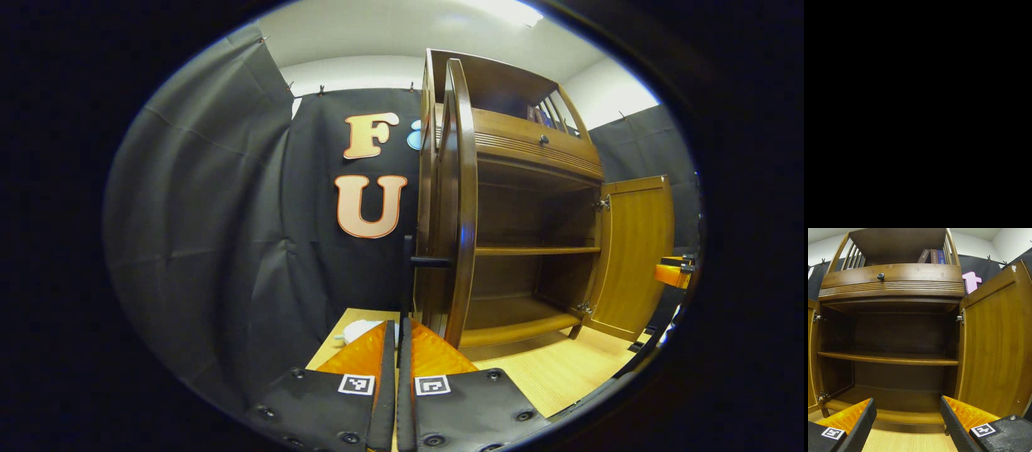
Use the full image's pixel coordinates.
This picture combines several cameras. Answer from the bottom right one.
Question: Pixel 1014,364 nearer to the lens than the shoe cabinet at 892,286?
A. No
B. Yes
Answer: B. Yes

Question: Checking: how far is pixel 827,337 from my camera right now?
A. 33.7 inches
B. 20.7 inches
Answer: B. 20.7 inches

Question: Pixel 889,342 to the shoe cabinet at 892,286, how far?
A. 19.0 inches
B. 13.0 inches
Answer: A. 19.0 inches

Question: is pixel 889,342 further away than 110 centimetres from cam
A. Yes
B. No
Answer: B. No

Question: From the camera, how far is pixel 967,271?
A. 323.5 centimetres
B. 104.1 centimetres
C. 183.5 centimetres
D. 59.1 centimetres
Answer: B. 104.1 centimetres

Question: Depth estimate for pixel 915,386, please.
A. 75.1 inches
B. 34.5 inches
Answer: B. 34.5 inches

